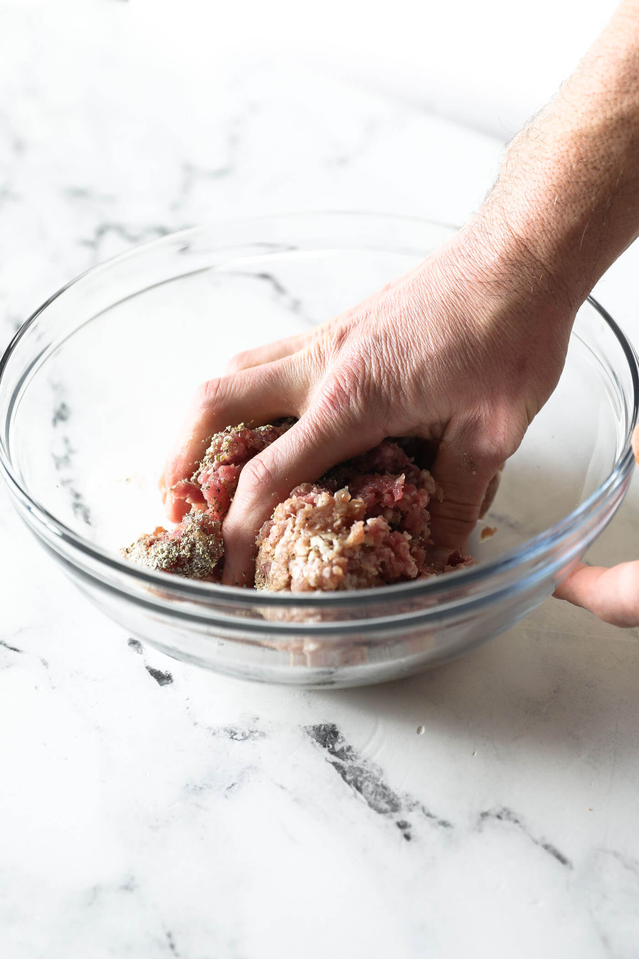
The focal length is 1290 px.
**What distance separates the ground raw meat at [310, 521] from the camera?**
~18.4 inches

**what is distance of the surface at [215, 530] to the camera**
~19.8 inches

**How far away does the surface at [326, 633] sit from the point where this was shot?**
~16.6 inches

**Not the pixel distance, the real one: how far is the surface at [75, 400] from the ground raw meat at [310, 521]?**
~7.0 inches

**Tell me if the surface at [75, 400] is nearer to the camera than 10 inches.**
no

